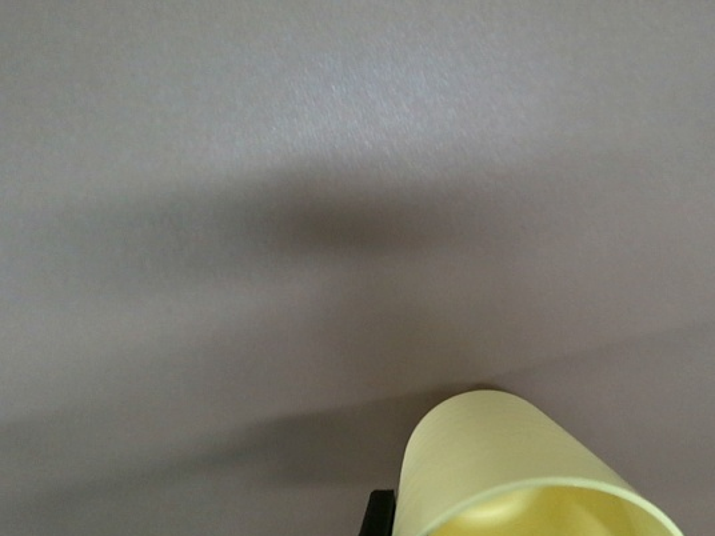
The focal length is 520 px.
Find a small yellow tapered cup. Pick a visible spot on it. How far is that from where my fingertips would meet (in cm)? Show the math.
Where the fingertips would meet: pixel (398, 521), depth ≈ 16.4 cm
Small yellow tapered cup: pixel (496, 483), depth ≈ 12.4 cm
Ahead = object depth − fingertip depth = 12.4 − 16.4 = -4.0 cm
Right of the fingertips ≈ 2.6 cm
Down from the fingertips ≈ -2.4 cm
Distance = √(ahead² + right² + down²) = √((-4.0)² + 2.6² + (-2.4)²) = 5.3 cm
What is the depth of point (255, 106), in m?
0.164
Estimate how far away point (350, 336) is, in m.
0.193
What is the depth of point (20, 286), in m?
0.174
